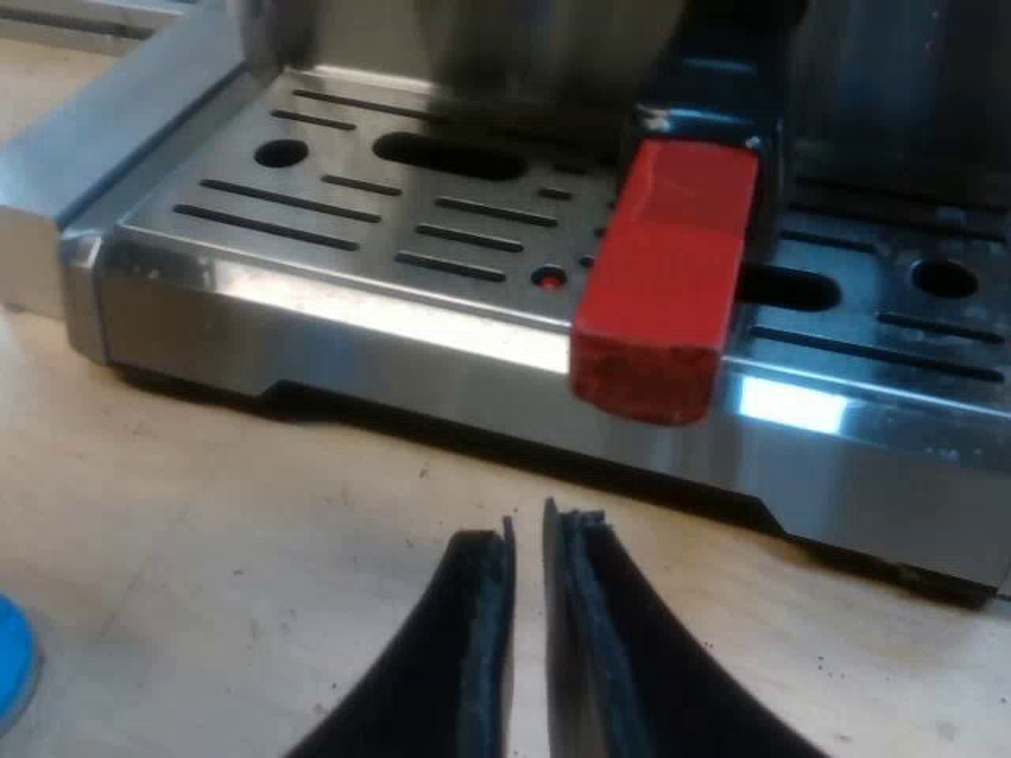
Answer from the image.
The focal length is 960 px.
* **the red-tipped handle physical width:** 2.2cm
* **closer: the coffee machine or the red-tipped handle:** the red-tipped handle
* **the slotted metal tray near (364,221) to the wooden table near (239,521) dist:** 10.3cm
* **the wooden table camera depth:** 29.8cm
